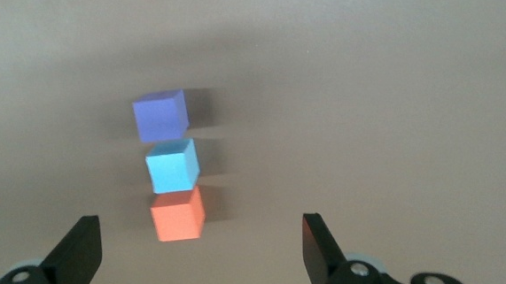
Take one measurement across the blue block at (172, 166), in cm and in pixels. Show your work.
Physical size: about 7.9 cm
Opposite edges: (149, 171), (197, 162)
Size in pixels = sqrt((197 - 149)^2 + (171 - 162)^2) = 49 px
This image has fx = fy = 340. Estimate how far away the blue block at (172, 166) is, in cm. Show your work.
Distance = focal length * physical size / size in pixels = 340 * 7.9 / 49 = 54.8 cm
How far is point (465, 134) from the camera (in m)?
0.511
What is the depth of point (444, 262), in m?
0.568
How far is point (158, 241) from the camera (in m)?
0.616
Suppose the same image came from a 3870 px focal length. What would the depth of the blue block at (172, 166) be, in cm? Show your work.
Distance = focal length * physical size / size in pixels = 3870 * 7.9 / 49 = 623.9 cm
